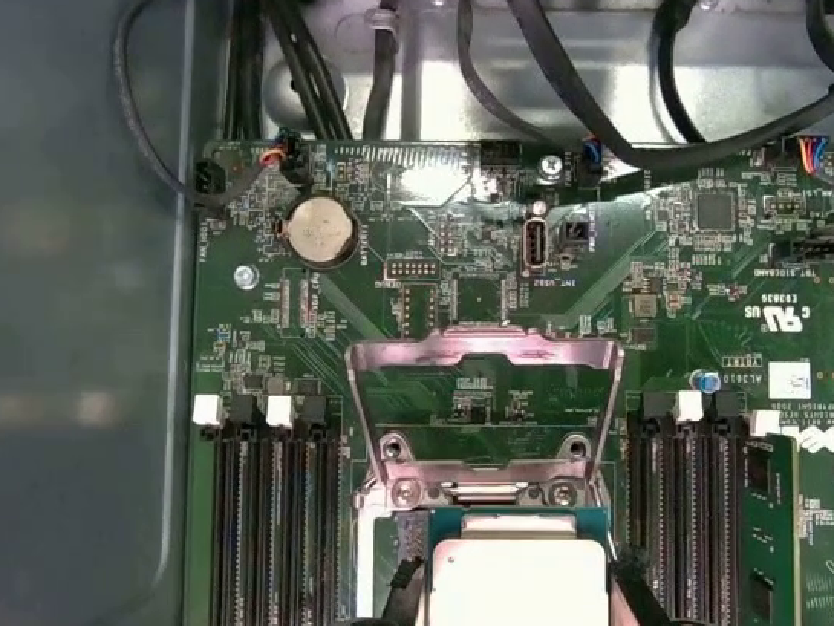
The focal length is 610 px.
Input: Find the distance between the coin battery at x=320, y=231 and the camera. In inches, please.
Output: The coin battery at x=320, y=231 sits about 7.2 inches away.
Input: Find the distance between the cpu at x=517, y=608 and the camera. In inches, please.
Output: The cpu at x=517, y=608 sits about 5.8 inches away.
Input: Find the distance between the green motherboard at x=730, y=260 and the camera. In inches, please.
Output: The green motherboard at x=730, y=260 sits about 7.5 inches away.
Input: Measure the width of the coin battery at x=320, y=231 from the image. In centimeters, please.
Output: It measures about 2.3 centimeters.
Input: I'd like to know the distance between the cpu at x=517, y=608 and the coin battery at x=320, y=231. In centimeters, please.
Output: Estimated: 11.9 centimeters.
